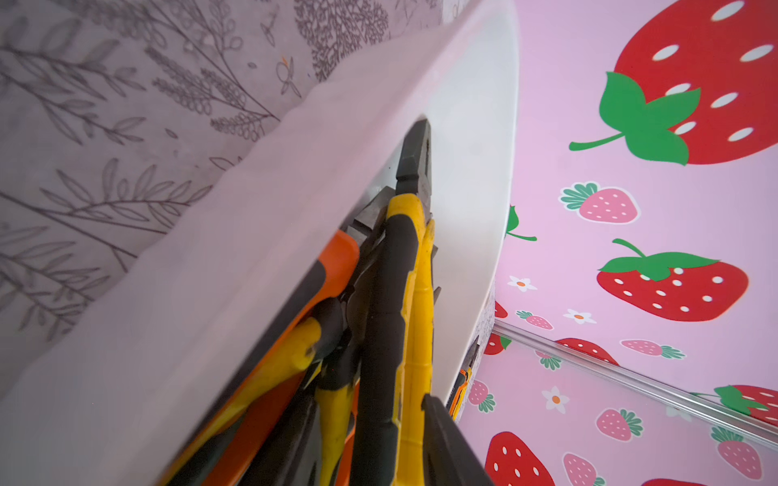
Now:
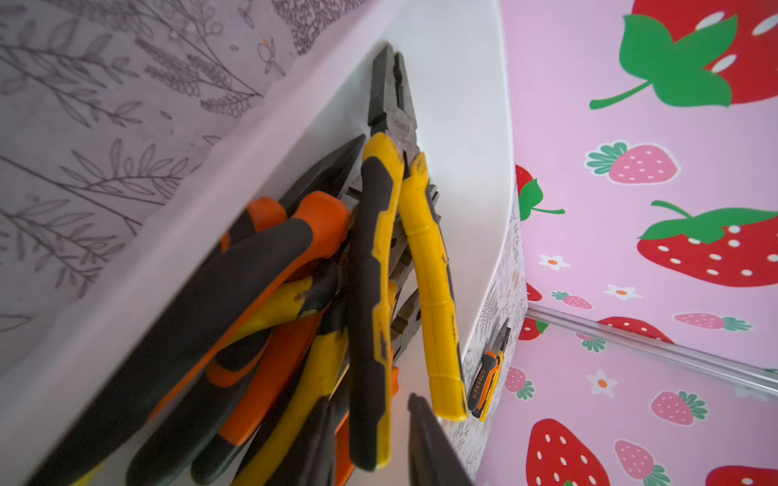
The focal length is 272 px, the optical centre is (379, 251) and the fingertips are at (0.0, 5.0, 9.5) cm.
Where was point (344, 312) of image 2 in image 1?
[352, 361]
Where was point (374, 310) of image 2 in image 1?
[397, 370]
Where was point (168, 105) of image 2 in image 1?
[175, 122]
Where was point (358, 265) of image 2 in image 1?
[382, 322]
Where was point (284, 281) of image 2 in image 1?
[293, 327]
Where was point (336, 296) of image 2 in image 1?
[342, 342]
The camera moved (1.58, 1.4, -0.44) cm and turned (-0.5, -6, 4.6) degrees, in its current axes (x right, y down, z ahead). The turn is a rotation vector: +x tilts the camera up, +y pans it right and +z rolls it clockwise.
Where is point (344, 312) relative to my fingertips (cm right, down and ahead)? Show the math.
Match in image 1: (352, 361)
Lens distortion: small, but non-square pixels can throw off triangulation
Depth ~ 10.1 cm
Right of the camera ~ -1.3 cm
Down from the camera ~ 2.1 cm
From the fingertips = (right, down, depth) - fingertips = (-1.3, 2.1, 10.1) - (0.0, 5.0, 9.5) = (-1.3, -2.9, 0.6) cm
Between the fingers? no
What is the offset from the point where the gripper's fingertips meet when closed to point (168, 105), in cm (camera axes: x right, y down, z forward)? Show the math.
Match in image 1: (175, 122)
Lens distortion: small
Corrected for the turn = (175, 122) rotated by (0.5, 6, -4.6) degrees = (207, 143)
Shift in x = 207 - 168 = 39 px
Pixels from centre = 207 - 379 = -172 px
Depth = (focal length * move right - pixels from centre * move ahead) / shift = (272 * 1.58 - (-172) * (-0.44)) / 39 = (429.76 - 75.68) / 39 = 354.08 / 39 = 9.1 cm
Right of the camera ~ -7.0 cm
Down from the camera ~ -4.6 cm
From the fingertips = (right, down, depth) - fingertips = (-7.0, -4.6, 9.1) - (0.0, 5.0, 9.5) = (-7.0, -9.6, -0.4) cm
Between the fingers? no
